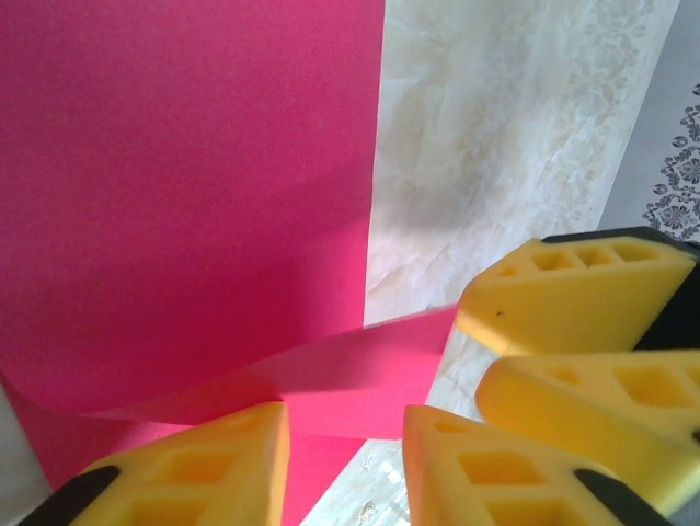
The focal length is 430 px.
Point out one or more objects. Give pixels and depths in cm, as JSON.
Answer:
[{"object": "sheet", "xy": [186, 164], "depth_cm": 7.9}]

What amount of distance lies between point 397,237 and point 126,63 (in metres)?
0.101

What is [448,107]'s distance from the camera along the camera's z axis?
0.148m

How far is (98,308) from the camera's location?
2.94 inches

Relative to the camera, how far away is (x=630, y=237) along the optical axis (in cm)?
11.4

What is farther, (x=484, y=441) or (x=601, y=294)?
(x=601, y=294)

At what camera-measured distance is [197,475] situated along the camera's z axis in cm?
7.2

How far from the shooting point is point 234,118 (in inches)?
3.31

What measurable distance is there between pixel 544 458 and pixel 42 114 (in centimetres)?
9.1

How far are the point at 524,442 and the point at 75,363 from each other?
0.259ft

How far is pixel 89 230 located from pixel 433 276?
0.141m

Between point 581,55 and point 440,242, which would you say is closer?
point 440,242

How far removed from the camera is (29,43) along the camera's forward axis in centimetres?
5.6

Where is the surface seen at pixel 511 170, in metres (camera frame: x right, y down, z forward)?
(0.081, -0.047, 0.218)

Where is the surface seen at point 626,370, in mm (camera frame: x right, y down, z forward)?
(50, 20, 78)

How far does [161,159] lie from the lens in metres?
0.075

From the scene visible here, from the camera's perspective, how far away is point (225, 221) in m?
0.091

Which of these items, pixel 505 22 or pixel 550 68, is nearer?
pixel 505 22
